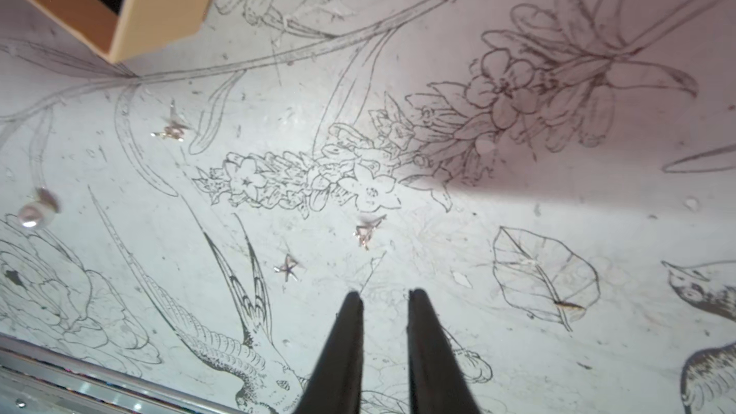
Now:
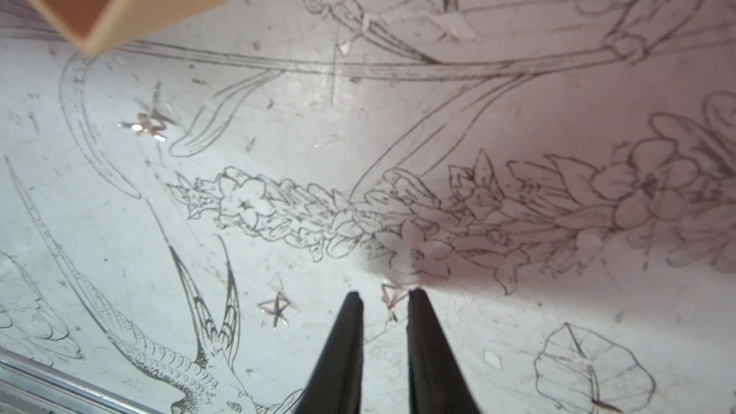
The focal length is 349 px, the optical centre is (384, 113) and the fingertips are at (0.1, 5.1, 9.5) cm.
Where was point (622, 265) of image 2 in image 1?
[517, 160]
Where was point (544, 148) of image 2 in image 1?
[425, 79]
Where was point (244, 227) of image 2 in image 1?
[250, 202]
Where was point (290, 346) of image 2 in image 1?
[308, 307]
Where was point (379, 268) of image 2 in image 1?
[350, 212]
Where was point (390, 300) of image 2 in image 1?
[365, 238]
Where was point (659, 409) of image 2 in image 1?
[611, 296]
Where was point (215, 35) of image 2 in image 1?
[199, 56]
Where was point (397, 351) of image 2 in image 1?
[388, 290]
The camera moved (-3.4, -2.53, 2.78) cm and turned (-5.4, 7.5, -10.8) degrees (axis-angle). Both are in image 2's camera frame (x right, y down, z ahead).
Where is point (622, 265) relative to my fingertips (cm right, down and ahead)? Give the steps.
In image 1: (517, 160)
Lens distortion: small
With the camera's turn undone = (517, 160) rotated by (5.4, -7.5, 10.8) degrees = (459, 145)
Disparity in x = 459 - 622 = -163 px
Pixels from centre = 459 - 384 = 75 px
Depth = (focal length * move right - pixels from centre * move ahead) / disparity = (349 * (-3.4) - 75 * 2.78) / (-163) = (-1186.6 - 208.5) / (-163) = -1395.1 / (-163) = 8.6 cm
Right of the camera ~ 5.9 cm
Down from the camera ~ 3.5 cm
Offset = (right, down, depth) - fingertips = (5.9, 3.5, 8.6) - (0.1, 5.1, 9.5) = (5.8, -1.6, -0.9) cm
If I closed now, would that point be between the fingertips? no
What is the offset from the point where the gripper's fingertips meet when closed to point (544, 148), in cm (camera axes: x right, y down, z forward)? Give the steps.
In image 1: (425, 79)
Lens distortion: small
With the camera's turn undone = (425, 79) rotated by (5.4, -7.5, 10.8) degrees = (388, 50)
Disparity in x = 388 - 544 = -156 px
Pixels from centre = 388 - 384 = 4 px
Depth = (focal length * move right - pixels from centre * move ahead) / disparity = (349 * (-3.4) - 4 * 2.78) / (-156) = (-1186.6 - 11.12) / (-156) = -1197.72 / (-156) = 7.7 cm
Right of the camera = (x - centre x) * depth / focal length = (544 - 384) * 7.7 / 349 = 3.5 cm
Down from the camera = (y - centre y) * depth / focal length = (148 - 113) * 7.7 / 349 = 0.8 cm
Offset = (right, down, depth) - fingertips = (3.5, 0.8, 7.7) - (0.1, 5.1, 9.5) = (3.4, -4.3, -1.8) cm
If I closed now, would that point be between the fingertips? no
